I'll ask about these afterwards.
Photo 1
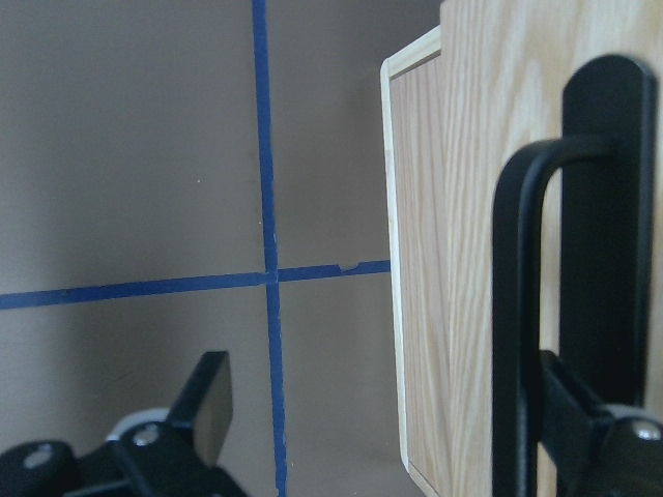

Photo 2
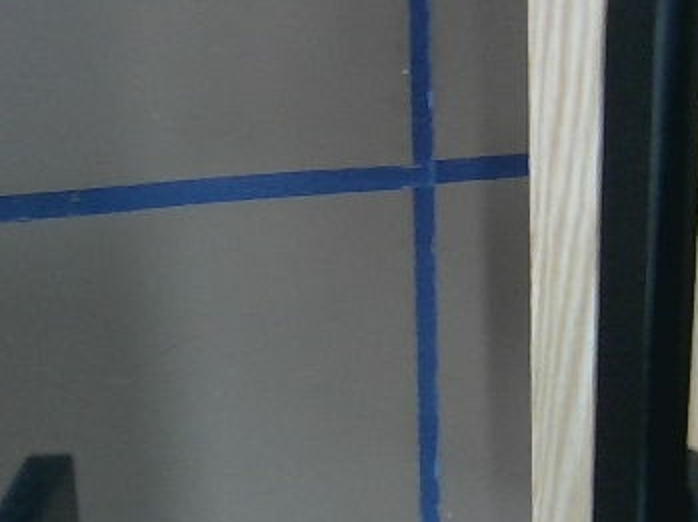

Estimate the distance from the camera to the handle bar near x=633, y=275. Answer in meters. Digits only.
0.121

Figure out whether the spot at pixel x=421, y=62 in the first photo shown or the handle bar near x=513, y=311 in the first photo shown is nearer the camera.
handle bar near x=513, y=311 in the first photo shown

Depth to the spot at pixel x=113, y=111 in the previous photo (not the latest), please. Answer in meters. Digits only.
0.322

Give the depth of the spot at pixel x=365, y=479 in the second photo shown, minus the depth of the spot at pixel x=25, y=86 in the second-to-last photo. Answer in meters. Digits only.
0.121

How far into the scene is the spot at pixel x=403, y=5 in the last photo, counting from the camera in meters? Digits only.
0.393

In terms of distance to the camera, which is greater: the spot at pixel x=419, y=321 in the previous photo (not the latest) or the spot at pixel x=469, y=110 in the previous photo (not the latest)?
spot at pixel x=419, y=321 in the previous photo (not the latest)

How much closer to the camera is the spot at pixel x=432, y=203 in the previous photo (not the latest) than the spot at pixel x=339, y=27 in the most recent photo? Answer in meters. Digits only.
0.066

